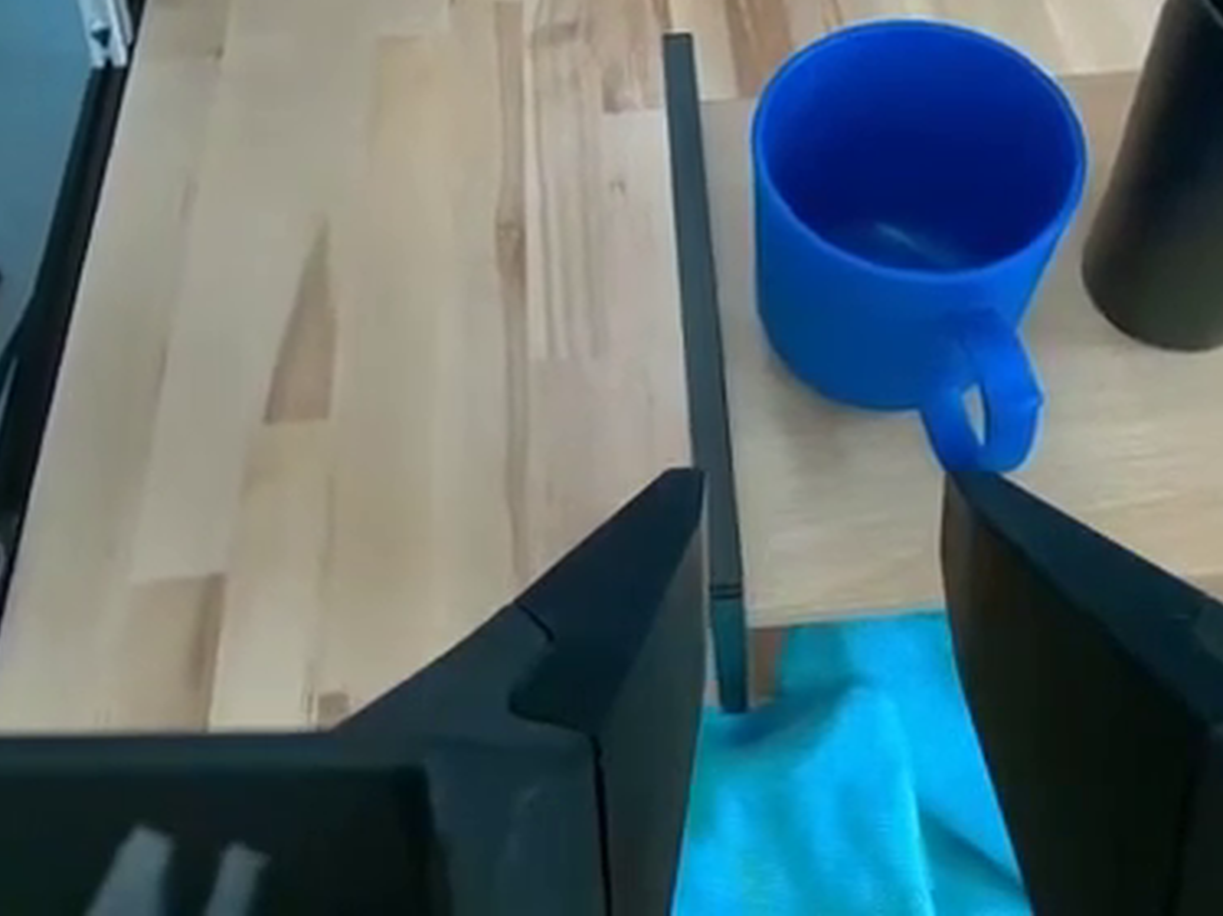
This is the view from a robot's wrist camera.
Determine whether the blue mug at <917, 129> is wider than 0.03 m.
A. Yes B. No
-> A. Yes
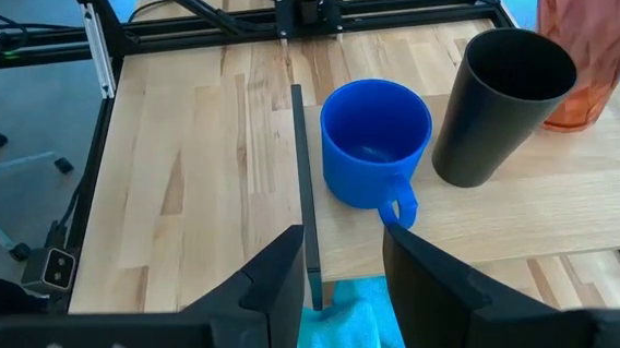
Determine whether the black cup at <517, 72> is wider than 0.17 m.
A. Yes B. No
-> B. No
